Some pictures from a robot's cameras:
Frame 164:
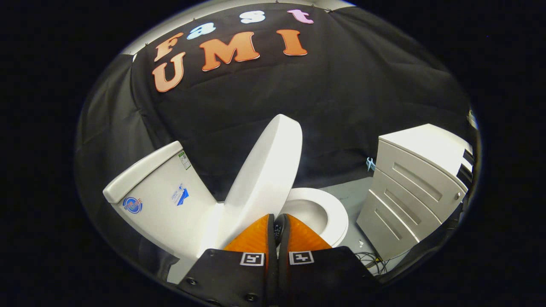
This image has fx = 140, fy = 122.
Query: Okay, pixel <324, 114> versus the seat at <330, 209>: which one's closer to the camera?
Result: The seat at <330, 209>.
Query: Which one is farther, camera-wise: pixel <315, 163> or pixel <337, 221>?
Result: Pixel <315, 163>.
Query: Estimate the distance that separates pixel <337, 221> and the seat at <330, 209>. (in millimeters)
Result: About 58 millimetres.
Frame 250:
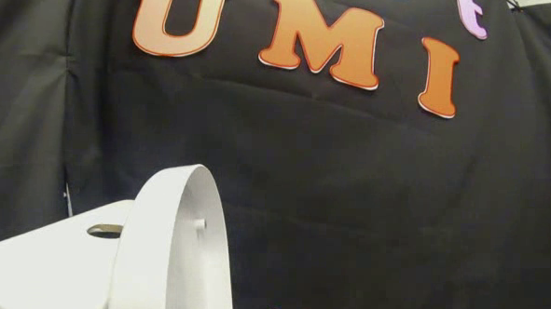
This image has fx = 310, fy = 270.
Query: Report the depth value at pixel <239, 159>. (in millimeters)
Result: About 1004 millimetres.
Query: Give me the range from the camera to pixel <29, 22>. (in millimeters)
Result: About 711 millimetres.
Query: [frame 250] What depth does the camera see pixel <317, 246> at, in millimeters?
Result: About 1010 millimetres.
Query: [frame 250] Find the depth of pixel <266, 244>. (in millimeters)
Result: About 1004 millimetres.
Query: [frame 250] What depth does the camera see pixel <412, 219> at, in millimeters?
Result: About 1031 millimetres.
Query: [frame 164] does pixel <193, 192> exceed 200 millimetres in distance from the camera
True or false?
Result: True.
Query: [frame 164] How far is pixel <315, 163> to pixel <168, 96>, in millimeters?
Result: About 1403 millimetres.
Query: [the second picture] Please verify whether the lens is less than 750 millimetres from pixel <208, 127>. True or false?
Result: False.
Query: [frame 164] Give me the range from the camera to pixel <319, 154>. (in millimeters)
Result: About 1128 millimetres.
